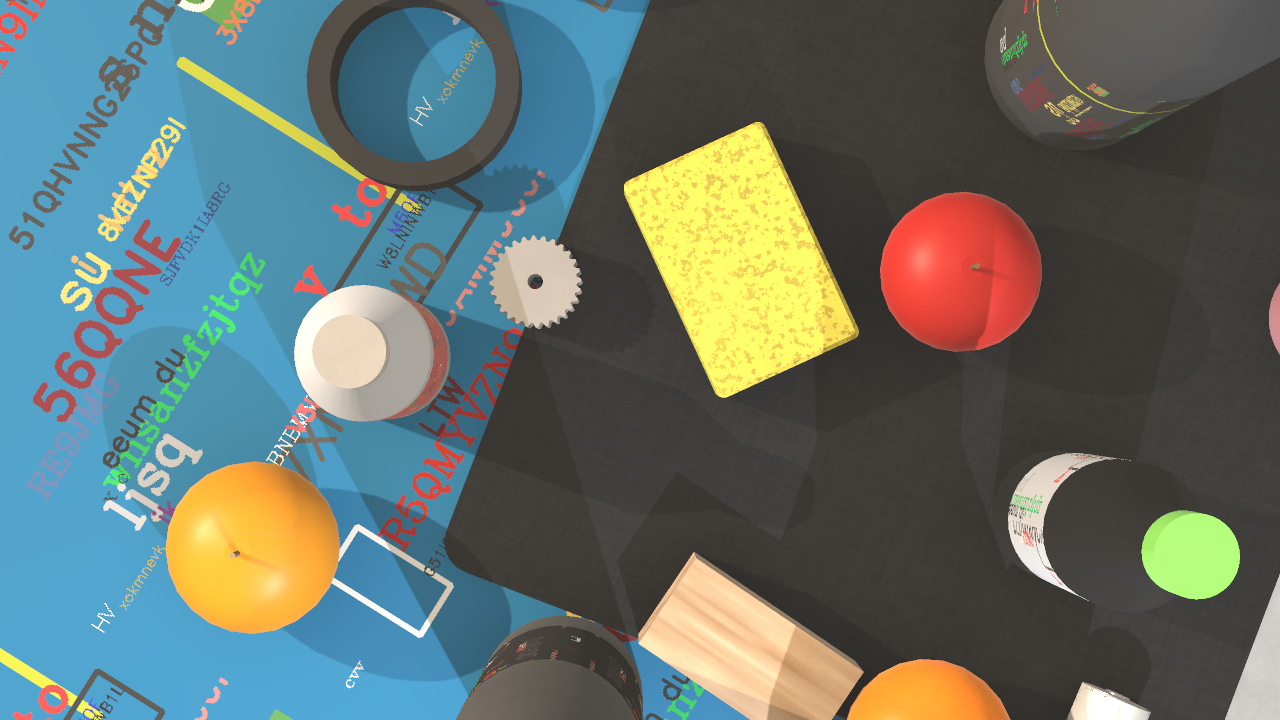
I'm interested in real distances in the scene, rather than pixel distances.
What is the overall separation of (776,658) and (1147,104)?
0.292 metres

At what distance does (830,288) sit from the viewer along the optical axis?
2.894 feet

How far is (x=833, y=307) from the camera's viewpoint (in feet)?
2.894

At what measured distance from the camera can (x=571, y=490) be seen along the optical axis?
3.002 feet

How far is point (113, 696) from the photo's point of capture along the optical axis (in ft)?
3.005

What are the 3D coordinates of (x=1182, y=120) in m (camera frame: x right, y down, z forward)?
(0.254, -0.112, 0.918)

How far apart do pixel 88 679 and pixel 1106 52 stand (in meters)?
0.539

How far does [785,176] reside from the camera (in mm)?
884

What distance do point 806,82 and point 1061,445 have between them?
0.207m

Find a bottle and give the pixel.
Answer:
(371,354)

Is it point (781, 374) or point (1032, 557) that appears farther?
point (781, 374)

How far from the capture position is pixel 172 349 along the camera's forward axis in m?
0.918

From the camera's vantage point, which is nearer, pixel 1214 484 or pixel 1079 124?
pixel 1079 124

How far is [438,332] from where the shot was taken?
0.881 m

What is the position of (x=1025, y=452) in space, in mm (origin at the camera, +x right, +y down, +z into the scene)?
(180, 43, 915)

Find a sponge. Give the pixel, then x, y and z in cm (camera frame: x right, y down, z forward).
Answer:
(740,260), at (4.5, -4.5, 88.2)

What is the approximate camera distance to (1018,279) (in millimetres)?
856

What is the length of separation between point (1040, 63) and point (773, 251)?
0.147 m
